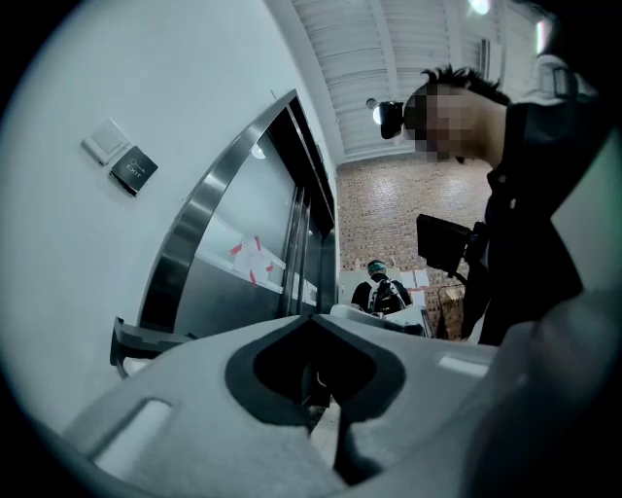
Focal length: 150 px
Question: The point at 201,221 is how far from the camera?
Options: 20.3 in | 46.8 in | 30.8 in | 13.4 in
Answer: 13.4 in

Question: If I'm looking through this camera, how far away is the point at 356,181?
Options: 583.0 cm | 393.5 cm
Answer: 393.5 cm

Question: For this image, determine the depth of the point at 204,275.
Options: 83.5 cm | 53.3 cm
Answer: 53.3 cm

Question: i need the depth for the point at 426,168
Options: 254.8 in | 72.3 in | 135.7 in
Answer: 135.7 in

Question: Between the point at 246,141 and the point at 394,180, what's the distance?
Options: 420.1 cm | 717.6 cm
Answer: 420.1 cm

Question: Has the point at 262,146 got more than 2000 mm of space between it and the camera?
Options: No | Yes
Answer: No

